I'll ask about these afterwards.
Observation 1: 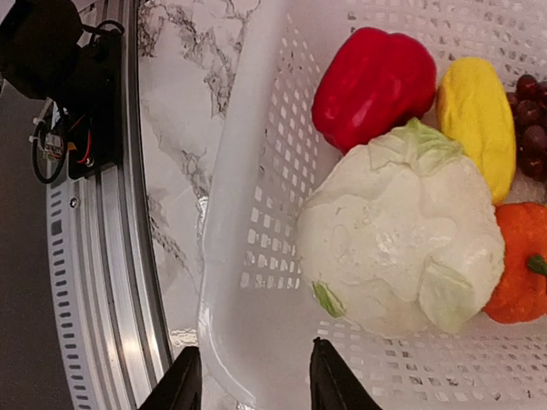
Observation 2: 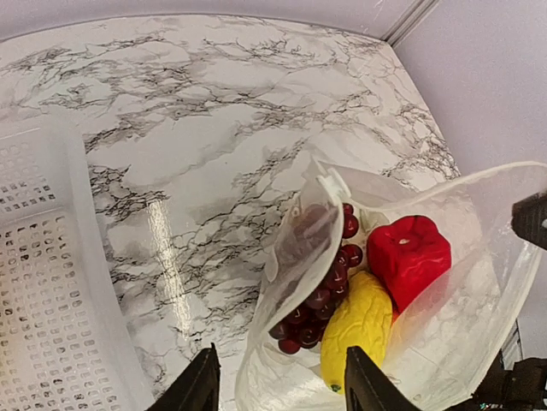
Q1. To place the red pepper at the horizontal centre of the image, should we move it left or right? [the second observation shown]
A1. left

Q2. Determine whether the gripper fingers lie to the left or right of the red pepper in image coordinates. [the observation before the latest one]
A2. left

